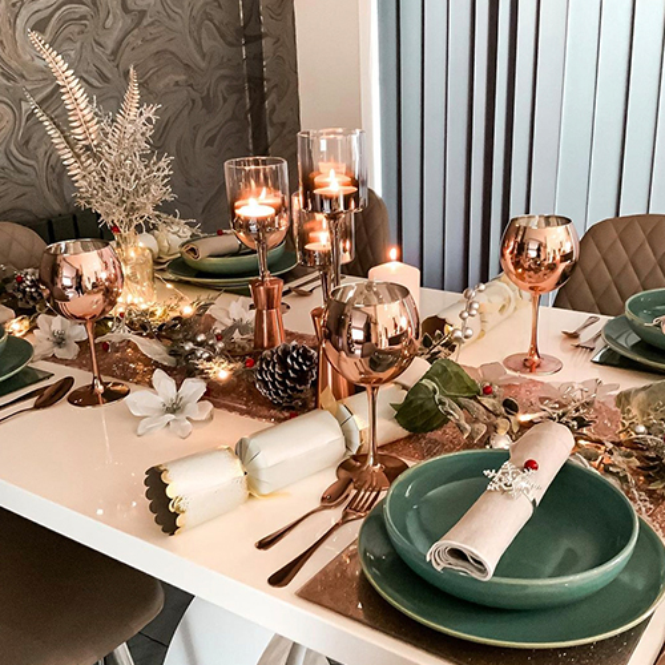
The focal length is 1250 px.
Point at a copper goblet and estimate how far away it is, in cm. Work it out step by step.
Position in the image: (370, 357)
Edges: (370, 282), (373, 487)
Span in pixels = √((373 - 370)² + (487 - 282)²) = 205 px
True span ≈ 19.9 cm
Distance from the camera = focal length · true span / span in pixels = 1250 · 19.9 / 205 = 121.3 cm
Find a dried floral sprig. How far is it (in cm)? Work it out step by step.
Position in the image: (108, 150)
Edges: (31, 31), (158, 228)
Span in pixels = √((158 - 31)² + (228 - 31)²) = 234 px
True span ≈ 32.5 cm
Distance from the camera = focal length · true span / span in pixels = 1250 · 32.5 / 234 = 173.6 cm
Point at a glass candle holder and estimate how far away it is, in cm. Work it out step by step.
Position in the image: (333, 180)
Edges: (330, 129), (337, 285)
Span in pixels = √((337 - 330)² + (285 - 129)²) = 156 px
True span ≈ 19.3 cm
Distance from the camera = focal length · true span / span in pixels = 1250 · 19.3 / 156 = 154.6 cm
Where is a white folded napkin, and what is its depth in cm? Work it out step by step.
Position in the image: (502, 507)
Edges: (454, 569), (567, 427)
Span in pixels = √((567 - 454)² + (569 - 427)²) = 181 px
True span ≈ 15.7 cm
Distance from the camera = focal length · true span / span in pixels = 1250 · 15.7 / 181 = 108.4 cm
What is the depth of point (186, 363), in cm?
157.5
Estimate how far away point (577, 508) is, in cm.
117.2
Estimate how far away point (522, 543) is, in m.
1.143
